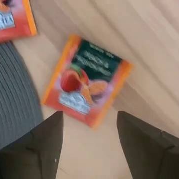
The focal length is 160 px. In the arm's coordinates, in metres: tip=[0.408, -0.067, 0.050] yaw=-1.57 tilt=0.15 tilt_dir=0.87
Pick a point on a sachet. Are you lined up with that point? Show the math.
Sachet: at (85, 81)
Where the gripper would land: (93, 95)
Error right in the picture ≈ -0.008 m
Error up in the picture ≈ 0.014 m
Picture right, in the arm's axes = (cos(yaw), sin(yaw)) = (cos(-1.57), sin(-1.57)) = (0.001, -1.000)
Picture up, in the arm's axes = (-sin(yaw), cos(yaw)) = (1.000, 0.001)
Move = error right × picture right + error up × picture up = -0.008 × (0.001, -1.000) + 0.014 × (1.000, 0.001) = (0.014, 0.008) m
Goal = tip + move = (0.408, -0.067) + (0.014, 0.008) = (0.422, -0.059) m
Length of the move = √(0.014² + 0.008²) = 0.016 m
Lined up (within 0.02 m)? 0.016 < 0.02, so yes
